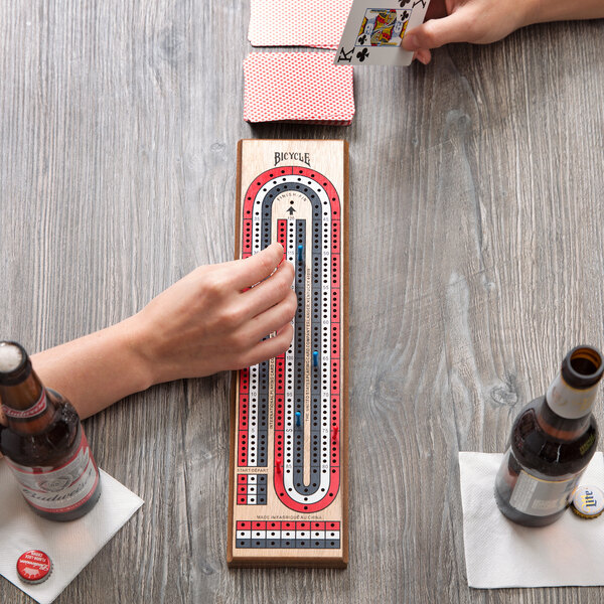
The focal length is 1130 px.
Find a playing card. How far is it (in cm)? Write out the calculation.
Position in the image: (297, 89)
Opposite edges: (244, 83), (353, 96)
Apparent size = sqrt((353 - 244)^2 + (96 - 83)^2) = 110 px
Physical size: about 9.1 cm
Distance = focal length * physical size / apparent size = 1130 * 9.1 / 110 = 93.5 cm
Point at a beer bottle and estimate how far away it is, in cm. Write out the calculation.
Position in the image: (552, 443)
Opposite edges: (519, 523), (590, 346)
Apparent size = sqrt((590 - 519)^2 + (523 - 346)^2) = 191 px
Physical size: about 12.7 cm
Distance = focal length * physical size / apparent size = 1130 * 12.7 / 191 = 75.1 cm
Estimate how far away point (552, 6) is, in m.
0.939
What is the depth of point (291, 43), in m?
0.947
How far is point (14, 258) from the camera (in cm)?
89.0
